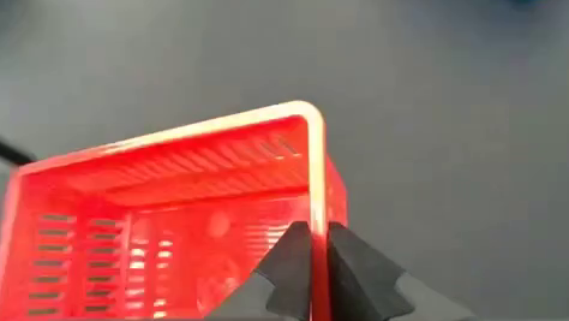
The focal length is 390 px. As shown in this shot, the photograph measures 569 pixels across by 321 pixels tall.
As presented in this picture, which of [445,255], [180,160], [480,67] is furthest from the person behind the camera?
[480,67]

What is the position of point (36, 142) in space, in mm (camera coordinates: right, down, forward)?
(-161, -12, 249)

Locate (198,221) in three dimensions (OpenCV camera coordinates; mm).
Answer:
(-40, 28, 179)

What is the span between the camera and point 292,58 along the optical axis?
26.1 cm

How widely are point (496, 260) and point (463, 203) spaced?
3.4 centimetres

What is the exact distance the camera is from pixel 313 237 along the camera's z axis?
0.097 metres

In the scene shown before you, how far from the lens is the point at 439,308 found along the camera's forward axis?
0.060m

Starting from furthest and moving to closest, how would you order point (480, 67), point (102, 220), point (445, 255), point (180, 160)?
point (480, 67), point (445, 255), point (102, 220), point (180, 160)

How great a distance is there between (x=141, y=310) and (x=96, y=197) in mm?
56

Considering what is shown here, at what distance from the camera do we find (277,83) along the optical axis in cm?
25.5

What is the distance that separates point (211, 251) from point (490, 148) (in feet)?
0.567

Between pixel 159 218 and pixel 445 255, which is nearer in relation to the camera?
pixel 159 218

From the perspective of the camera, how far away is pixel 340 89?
0.823 feet

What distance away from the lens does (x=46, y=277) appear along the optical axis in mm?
158

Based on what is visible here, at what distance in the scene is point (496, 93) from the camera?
0.244 metres

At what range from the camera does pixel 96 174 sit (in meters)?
0.160

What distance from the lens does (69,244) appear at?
0.556 ft

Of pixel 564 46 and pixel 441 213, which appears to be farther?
pixel 564 46

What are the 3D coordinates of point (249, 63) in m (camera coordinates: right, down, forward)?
(-0.024, -0.065, 0.262)

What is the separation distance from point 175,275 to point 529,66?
247mm

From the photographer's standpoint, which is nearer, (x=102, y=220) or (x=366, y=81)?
(x=102, y=220)

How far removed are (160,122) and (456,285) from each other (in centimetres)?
20.0

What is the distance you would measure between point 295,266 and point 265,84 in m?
0.193
